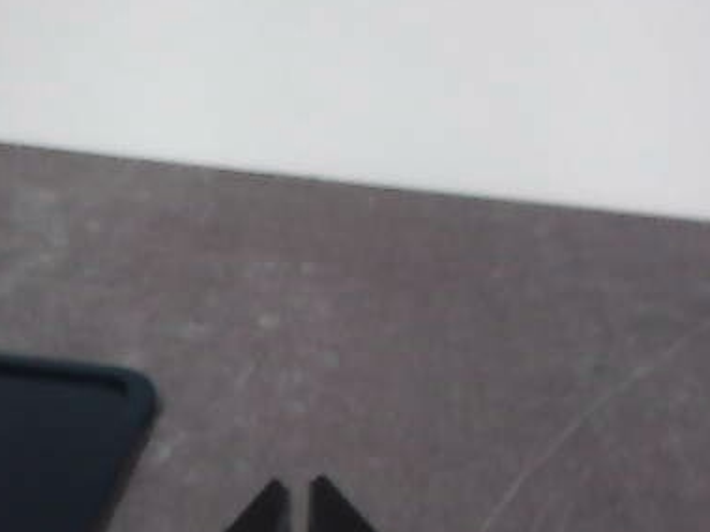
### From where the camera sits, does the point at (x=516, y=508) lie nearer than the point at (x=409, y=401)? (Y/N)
Y

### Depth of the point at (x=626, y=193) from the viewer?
Relative to the camera, the point at (x=626, y=193) sits at a depth of 72 cm.

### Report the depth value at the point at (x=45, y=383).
The estimated depth of the point at (x=45, y=383) from the camera is 39 cm.

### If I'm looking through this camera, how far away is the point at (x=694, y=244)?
From where the picture was taken, the point at (x=694, y=244) is about 68 cm away.

